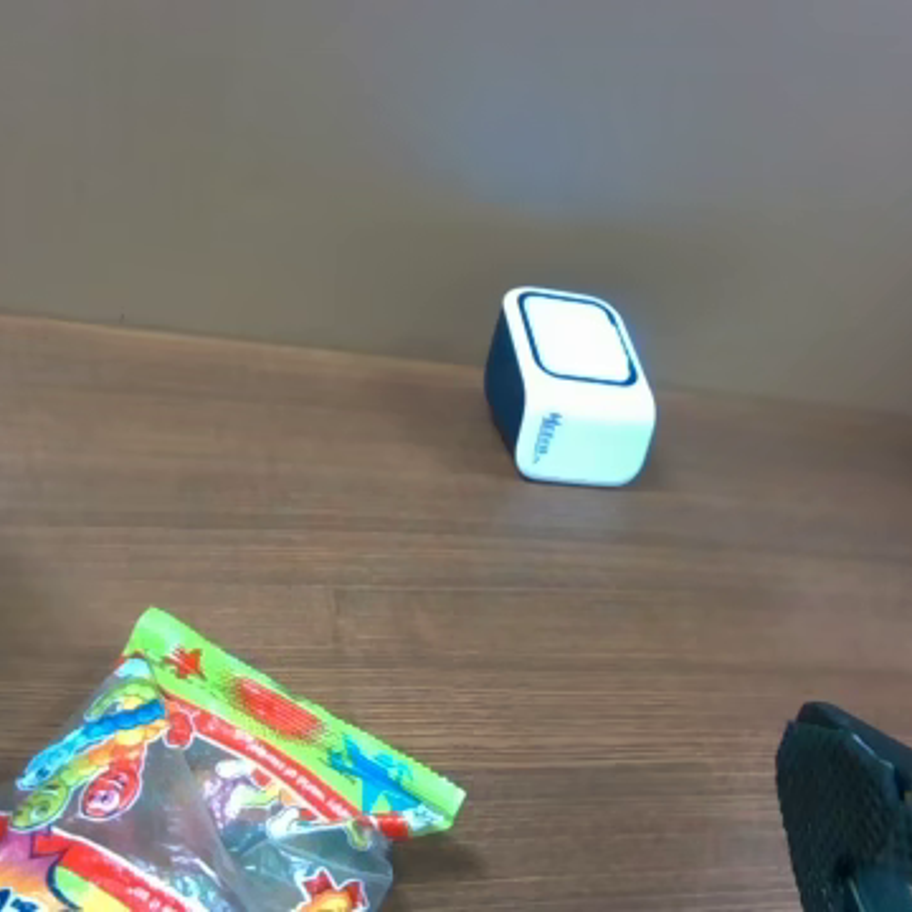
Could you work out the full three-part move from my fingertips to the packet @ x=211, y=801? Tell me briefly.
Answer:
Roughly 0.051 metres left, 0.142 metres down and 0.116 metres forward.
